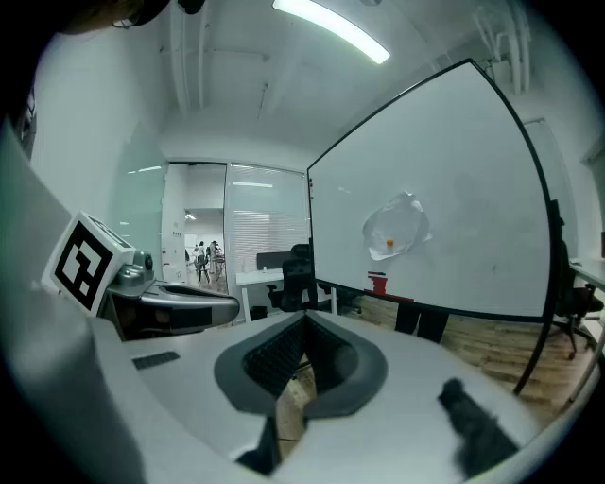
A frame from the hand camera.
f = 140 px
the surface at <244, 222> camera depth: 198 centimeters.
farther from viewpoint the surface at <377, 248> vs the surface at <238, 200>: The surface at <238, 200>.
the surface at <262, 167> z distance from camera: 216 centimeters.
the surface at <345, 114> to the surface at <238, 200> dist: 291 centimeters.
